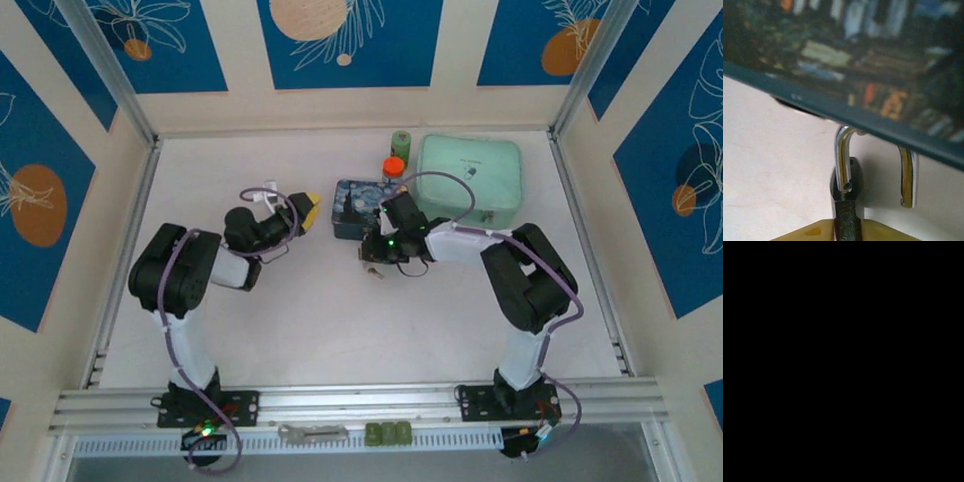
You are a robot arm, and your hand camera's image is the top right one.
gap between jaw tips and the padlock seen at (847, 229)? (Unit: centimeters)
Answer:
0.9
